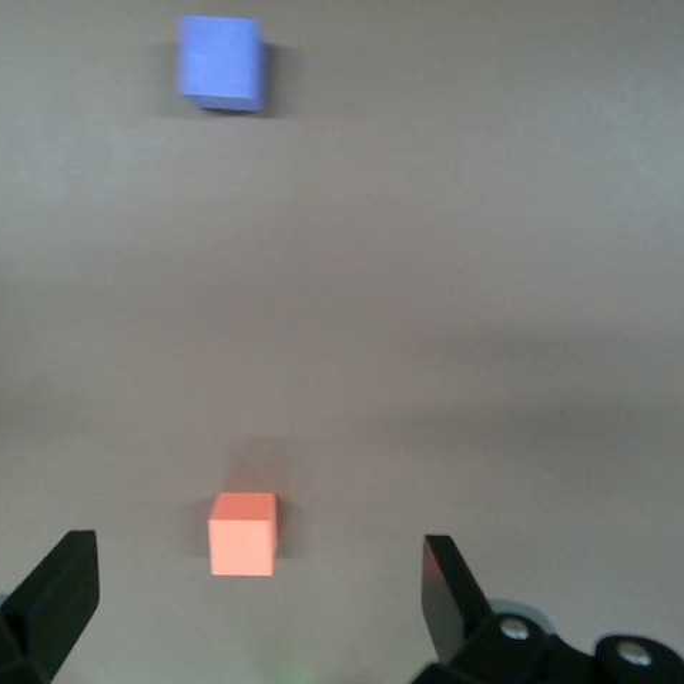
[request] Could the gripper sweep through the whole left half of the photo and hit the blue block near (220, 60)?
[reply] yes
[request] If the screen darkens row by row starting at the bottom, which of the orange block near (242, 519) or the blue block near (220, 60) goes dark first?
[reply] the orange block
